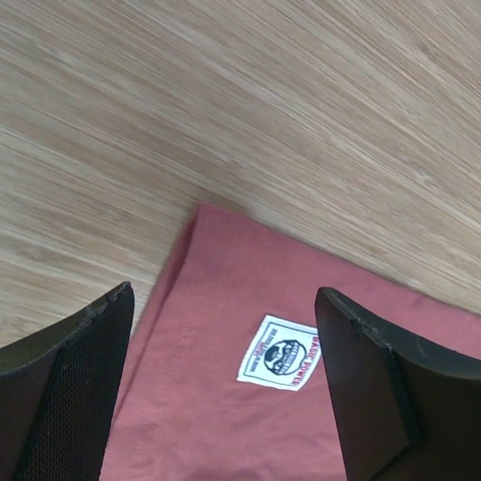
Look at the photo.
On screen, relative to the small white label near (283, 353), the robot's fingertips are higher.
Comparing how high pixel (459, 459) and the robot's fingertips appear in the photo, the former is lower.
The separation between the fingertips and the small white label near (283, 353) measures 3.2 in.
